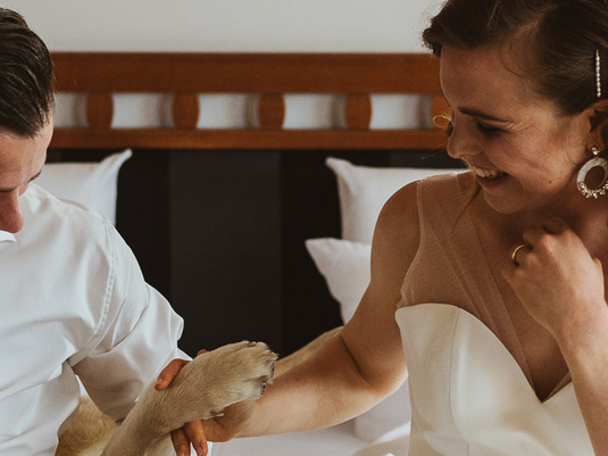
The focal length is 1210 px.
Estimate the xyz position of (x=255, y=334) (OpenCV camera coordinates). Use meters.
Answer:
(-0.12, 0.27, 3.03)

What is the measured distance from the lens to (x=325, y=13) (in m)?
3.09

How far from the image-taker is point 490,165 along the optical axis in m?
1.39

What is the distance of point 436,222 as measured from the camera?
1.60m

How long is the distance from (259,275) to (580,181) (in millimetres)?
1700

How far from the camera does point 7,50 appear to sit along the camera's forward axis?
1.39m

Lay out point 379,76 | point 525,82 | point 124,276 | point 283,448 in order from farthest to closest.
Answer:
1. point 379,76
2. point 283,448
3. point 124,276
4. point 525,82

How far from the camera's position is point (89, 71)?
120 inches

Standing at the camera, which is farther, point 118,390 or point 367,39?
point 367,39

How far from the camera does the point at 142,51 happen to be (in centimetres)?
309

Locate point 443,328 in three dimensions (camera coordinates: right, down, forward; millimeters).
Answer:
(174, 124, 1490)

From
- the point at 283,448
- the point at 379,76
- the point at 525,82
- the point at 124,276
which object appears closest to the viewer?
the point at 525,82

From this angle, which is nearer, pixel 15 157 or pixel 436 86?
pixel 15 157

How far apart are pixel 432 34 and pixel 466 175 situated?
10.7 inches

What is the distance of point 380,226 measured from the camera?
168 centimetres

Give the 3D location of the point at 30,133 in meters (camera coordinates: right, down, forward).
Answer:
(-0.32, -0.11, 1.41)

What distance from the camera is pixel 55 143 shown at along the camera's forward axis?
10.1 ft

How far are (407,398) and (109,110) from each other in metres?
1.05

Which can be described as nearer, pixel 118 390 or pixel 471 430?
pixel 471 430

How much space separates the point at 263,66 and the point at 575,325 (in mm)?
1876

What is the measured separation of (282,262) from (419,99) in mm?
548

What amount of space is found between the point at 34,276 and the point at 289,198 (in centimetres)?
148

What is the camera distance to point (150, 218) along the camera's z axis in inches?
120
